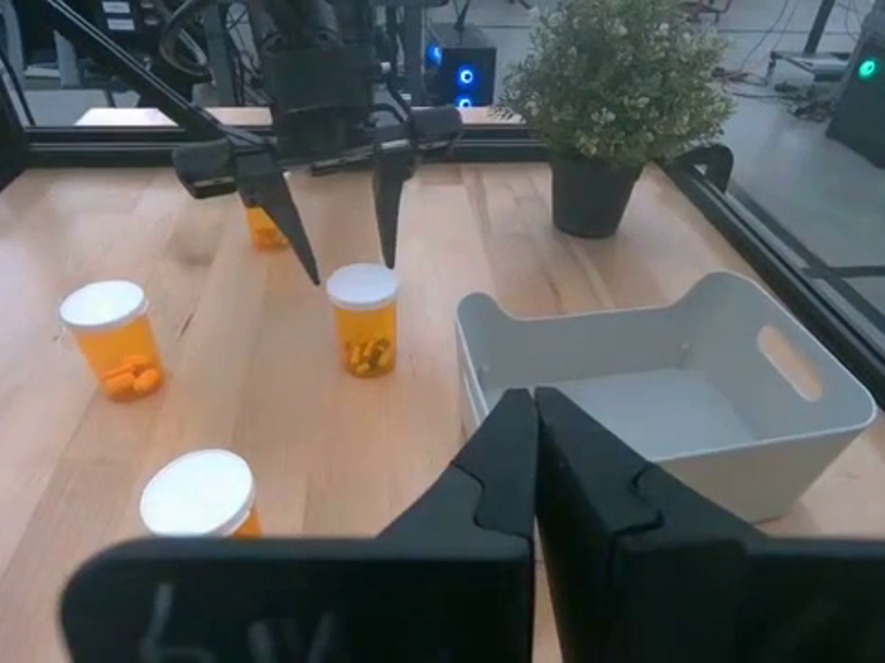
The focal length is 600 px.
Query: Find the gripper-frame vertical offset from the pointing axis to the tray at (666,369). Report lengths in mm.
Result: For the arm to point straight at the tray at (666,369), its up/down shift in the tool frame is 116 mm down.
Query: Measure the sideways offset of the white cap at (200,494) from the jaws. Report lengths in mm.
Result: 123 mm to the left to line up with the white cap at (200,494).
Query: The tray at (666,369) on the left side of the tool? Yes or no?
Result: No.
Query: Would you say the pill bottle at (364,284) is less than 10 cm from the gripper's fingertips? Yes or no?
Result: No.
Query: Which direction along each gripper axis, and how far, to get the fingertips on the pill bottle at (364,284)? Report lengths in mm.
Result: In the end effector's own frame, reaching the pill bottle at (364,284) takes a move of 74 mm to the left, 50 mm down and 271 mm forward.
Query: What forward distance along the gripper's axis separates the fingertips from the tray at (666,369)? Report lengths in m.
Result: Estimated 0.288 m.
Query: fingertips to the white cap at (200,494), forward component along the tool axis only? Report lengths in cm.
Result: That'd be 11.6 cm.
